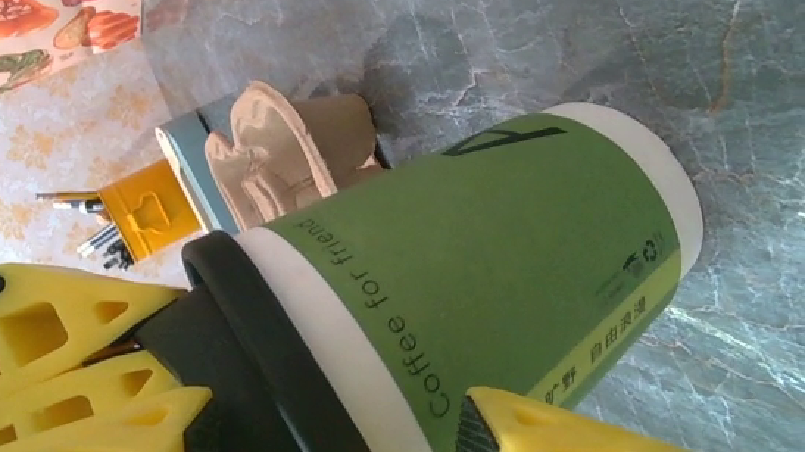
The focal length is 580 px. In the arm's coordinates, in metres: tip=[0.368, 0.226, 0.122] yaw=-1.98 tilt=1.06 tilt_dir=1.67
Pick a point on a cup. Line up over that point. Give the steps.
Cup: pixel (496, 248)
Going straight down, the gripper lands at: (418, 363)
Gap right in the image ≈ -0.011 m (measured in the arm's xy plane; from this camera angle, the point appears right of the landing spot)
Gap up in the image ≈ -0.002 m
Image right, in the arm's axes = (cos(yaw), sin(yaw)) = (cos(-1.98), sin(-1.98)) = (-0.398, -0.917)
Image up, in the arm's axes = (-sin(yaw), cos(yaw)) = (0.917, -0.398)
Move = gap right · image right + gap up · image up = -0.011 · (-0.398, -0.917) + (-0.002) · (0.917, -0.398) = (0.003, 0.011) m
Goal = tip + move = (0.368, 0.226) + (0.003, 0.011) = (0.371, 0.237) m
Distance to move = √(0.003² + 0.011²) = 0.011 m
Lined up to begin with (within 0.02 m)? 0.011 < 0.02, so yes
